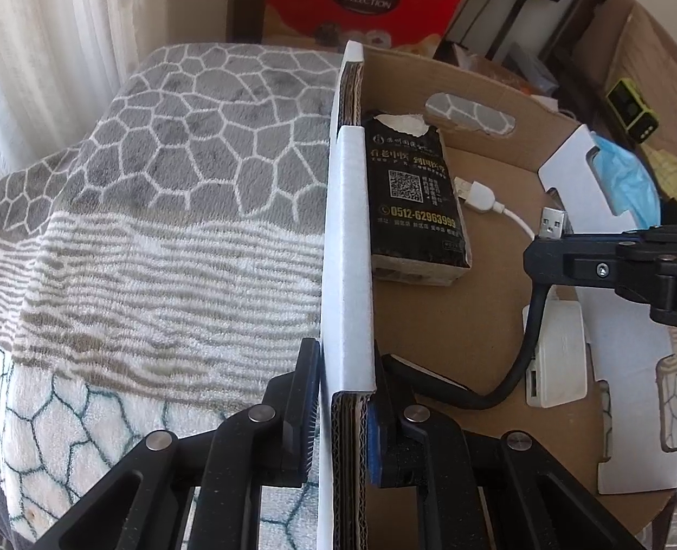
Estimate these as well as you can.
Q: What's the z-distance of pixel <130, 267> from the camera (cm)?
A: Around 13.9 cm
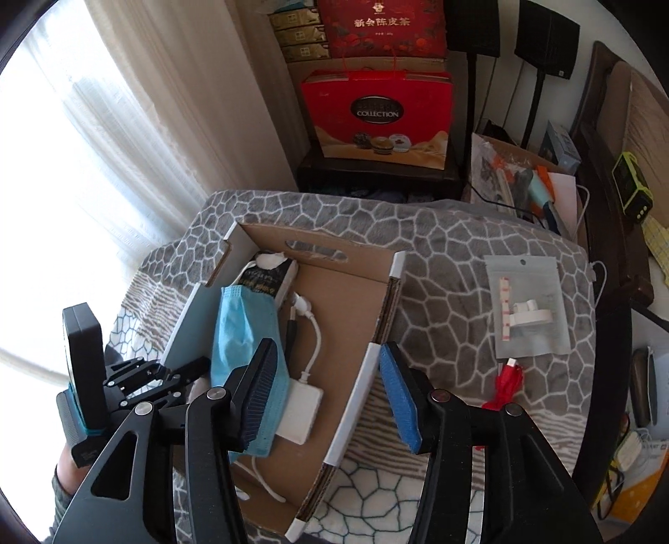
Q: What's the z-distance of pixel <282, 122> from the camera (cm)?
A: Around 60.3 cm
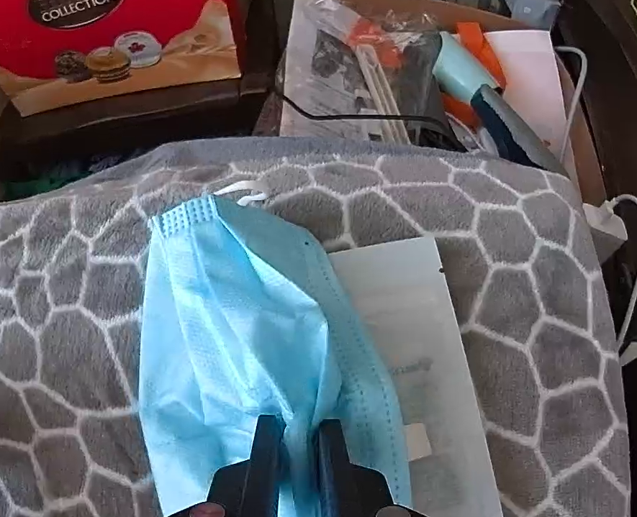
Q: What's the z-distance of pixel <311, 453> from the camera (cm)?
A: Around 10.2 cm
